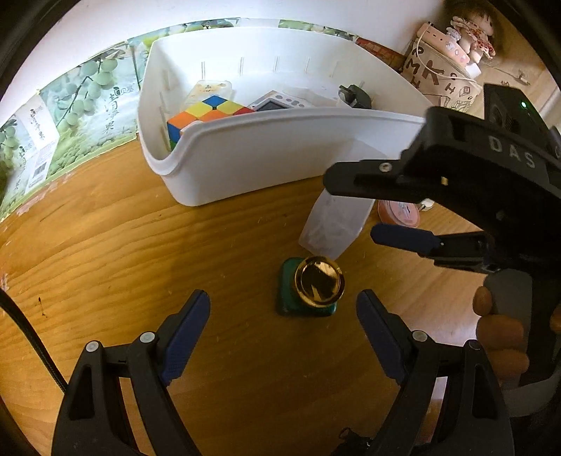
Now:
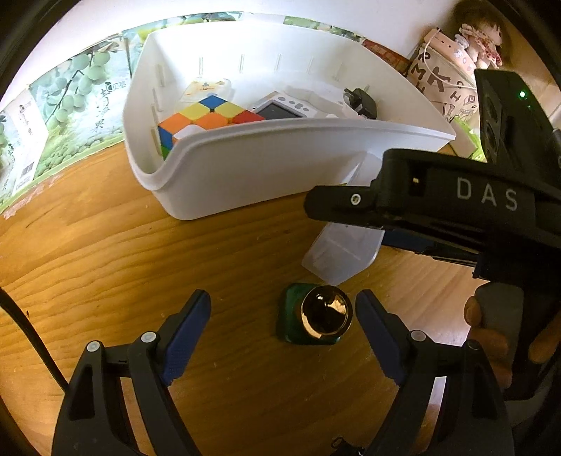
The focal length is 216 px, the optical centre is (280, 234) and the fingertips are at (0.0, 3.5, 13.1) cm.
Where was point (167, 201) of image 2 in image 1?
[175, 187]
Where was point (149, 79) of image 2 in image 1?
[156, 83]
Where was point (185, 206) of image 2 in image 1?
[192, 192]
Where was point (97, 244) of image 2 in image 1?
[109, 231]
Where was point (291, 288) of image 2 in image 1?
[288, 261]
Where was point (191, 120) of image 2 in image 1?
[196, 117]
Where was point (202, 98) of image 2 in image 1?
[205, 98]
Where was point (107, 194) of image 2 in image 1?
[119, 187]
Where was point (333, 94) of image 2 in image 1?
[329, 91]
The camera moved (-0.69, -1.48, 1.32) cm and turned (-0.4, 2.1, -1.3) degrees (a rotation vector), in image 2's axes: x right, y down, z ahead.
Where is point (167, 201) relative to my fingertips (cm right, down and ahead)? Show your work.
Match in image 1: (175, 187)
Lens distortion: too large to triangulate
Depth by eye ≈ 11.3 cm
Right of the camera ≈ -6.6 cm
Down from the camera ≈ -1.9 cm
Offset = (right, down, depth) − fingertips = (-6.6, -1.9, 11.3) − (0.0, 3.5, 13.1) = (-6.6, -5.4, -1.8) cm
If I closed now, would that point be between the fingertips? no
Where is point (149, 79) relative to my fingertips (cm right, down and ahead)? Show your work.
Match in image 1: (156, 83)
Lens distortion: too large to triangulate
Depth by eye ≈ 13.0 cm
Right of the camera ≈ -12.0 cm
Down from the camera ≈ -14.1 cm
Offset = (right, down, depth) − fingertips = (-12.0, -14.1, 13.0) − (0.0, 3.5, 13.1) = (-12.0, -17.6, -0.1) cm
If I closed now, would that point be between the fingertips? no
